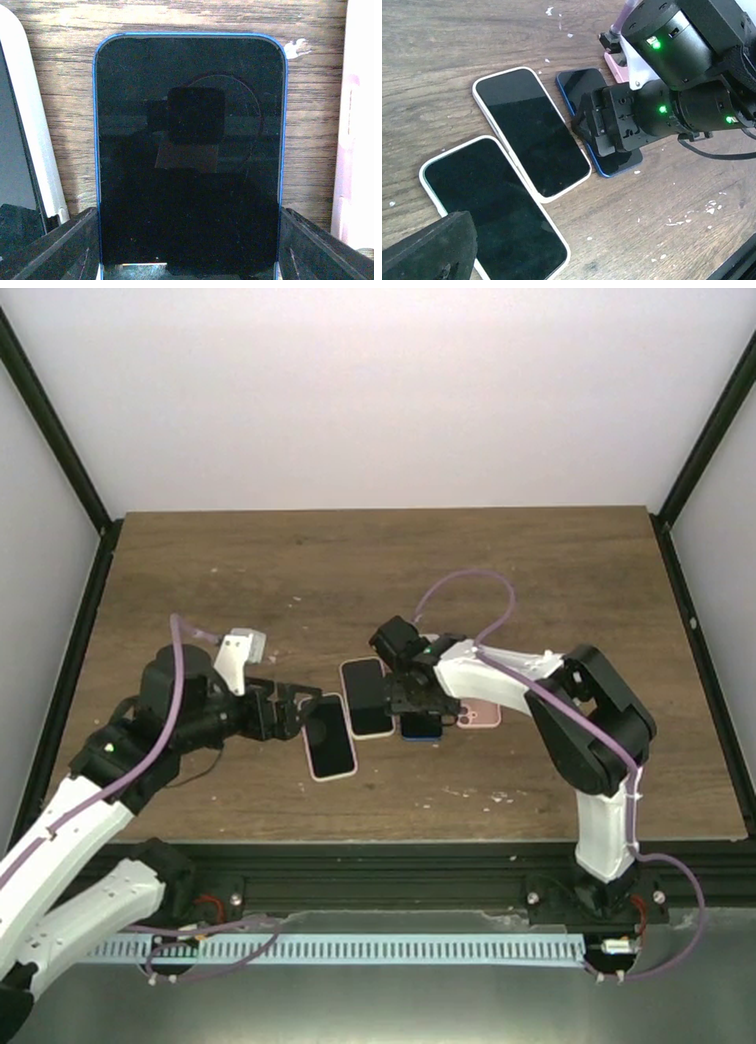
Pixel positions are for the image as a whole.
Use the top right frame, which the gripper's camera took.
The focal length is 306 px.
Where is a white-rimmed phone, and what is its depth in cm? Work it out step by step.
Pixel: (530, 131)
Opposite edges: (497, 72), (569, 190)
Size in pixels = sqrt((569 - 497)**2 + (190 - 72)**2) = 138 px
Physical size ~ 15.4 cm
Distance = focal length * physical size / size in pixels = 306 * 15.4 / 138 = 34.1 cm
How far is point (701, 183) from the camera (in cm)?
44.7
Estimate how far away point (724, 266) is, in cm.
40.6
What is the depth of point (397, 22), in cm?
31.9
